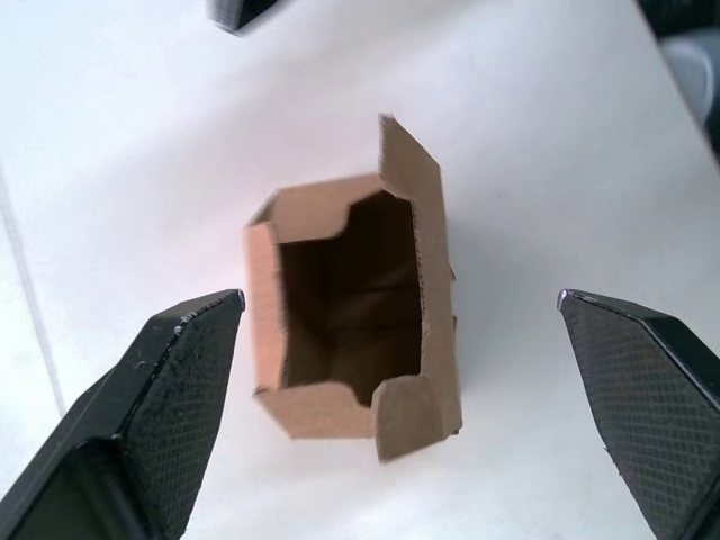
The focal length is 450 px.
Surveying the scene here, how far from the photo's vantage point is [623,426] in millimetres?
78

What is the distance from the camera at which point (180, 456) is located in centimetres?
6.7

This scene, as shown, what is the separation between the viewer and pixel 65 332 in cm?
26.5

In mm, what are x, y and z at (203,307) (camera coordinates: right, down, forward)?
(-28, 7, 78)

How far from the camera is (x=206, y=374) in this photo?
76 mm

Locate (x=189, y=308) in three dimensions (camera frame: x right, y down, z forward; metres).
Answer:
(-0.030, 0.007, 0.078)

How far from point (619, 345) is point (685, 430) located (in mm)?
19

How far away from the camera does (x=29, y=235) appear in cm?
27.6

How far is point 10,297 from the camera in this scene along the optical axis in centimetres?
27.2

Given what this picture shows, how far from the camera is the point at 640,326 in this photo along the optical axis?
0.07 metres

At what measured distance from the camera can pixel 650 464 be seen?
2.76 inches

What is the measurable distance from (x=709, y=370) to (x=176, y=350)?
0.08 m

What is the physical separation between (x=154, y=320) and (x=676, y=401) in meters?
0.08

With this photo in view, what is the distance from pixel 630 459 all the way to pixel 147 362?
0.267 feet

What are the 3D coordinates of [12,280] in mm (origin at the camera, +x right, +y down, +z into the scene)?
(-218, 9, 273)

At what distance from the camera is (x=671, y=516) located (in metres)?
0.07

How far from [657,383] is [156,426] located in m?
0.07

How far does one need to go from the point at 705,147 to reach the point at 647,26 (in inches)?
3.23

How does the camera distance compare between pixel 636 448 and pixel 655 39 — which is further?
pixel 655 39
